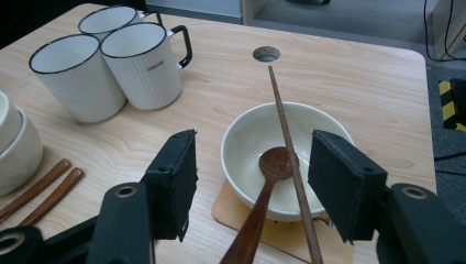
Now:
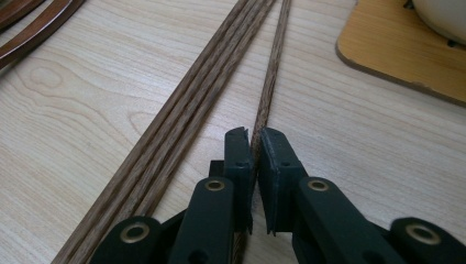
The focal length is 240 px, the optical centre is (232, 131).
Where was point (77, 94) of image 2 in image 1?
hidden
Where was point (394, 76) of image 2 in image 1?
[236, 228]
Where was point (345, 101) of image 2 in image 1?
[212, 243]
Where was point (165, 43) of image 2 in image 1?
hidden
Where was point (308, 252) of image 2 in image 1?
on the gripper
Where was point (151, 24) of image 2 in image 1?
hidden
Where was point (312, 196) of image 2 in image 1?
on the gripper
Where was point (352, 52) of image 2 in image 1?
[218, 214]
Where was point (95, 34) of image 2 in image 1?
[83, 203]
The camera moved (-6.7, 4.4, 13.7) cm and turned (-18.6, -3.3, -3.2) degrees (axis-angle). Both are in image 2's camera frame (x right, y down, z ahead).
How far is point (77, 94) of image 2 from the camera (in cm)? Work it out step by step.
Same point in image 1: hidden, so can't triangulate
Estimated depth ≈ 14.0 cm
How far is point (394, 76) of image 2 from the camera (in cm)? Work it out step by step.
Same point in image 1: (236, 228)
Lens distortion: small
With the camera's turn undone = (236, 228) rotated by (18.6, 3.3, 3.2) degrees = (246, 146)
Disparity in x = 246 − 394 = -148 px
Pixels from centre = 246 − 232 = 14 px
Depth = (focal length × move right − pixels from centre × move ahead) / disparity = (240 × (-6.7) − 14 × 13.7) / (-148) = (-1608 − 191.8) / (-148) = -1799.8 / (-148) = 12.2 cm
